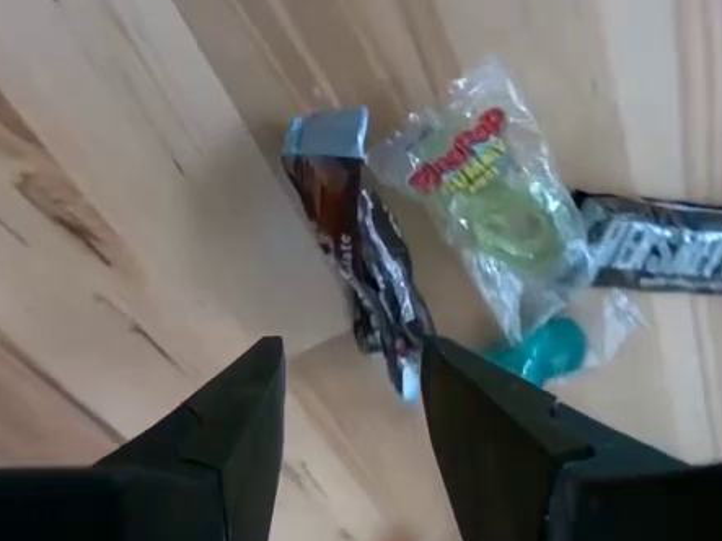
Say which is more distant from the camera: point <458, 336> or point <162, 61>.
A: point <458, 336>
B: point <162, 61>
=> A
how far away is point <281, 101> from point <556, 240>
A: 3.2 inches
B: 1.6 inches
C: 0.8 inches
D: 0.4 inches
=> A
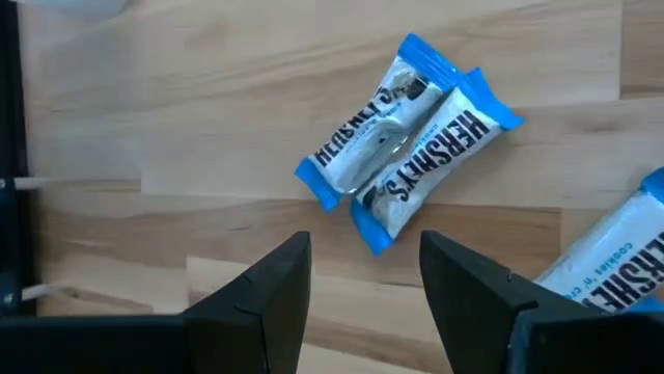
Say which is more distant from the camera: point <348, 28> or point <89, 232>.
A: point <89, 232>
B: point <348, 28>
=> A
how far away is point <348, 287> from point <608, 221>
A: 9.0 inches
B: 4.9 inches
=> B
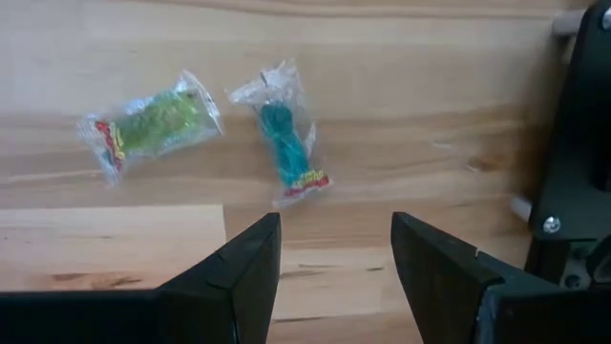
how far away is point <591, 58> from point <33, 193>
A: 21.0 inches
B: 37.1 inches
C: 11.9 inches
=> C
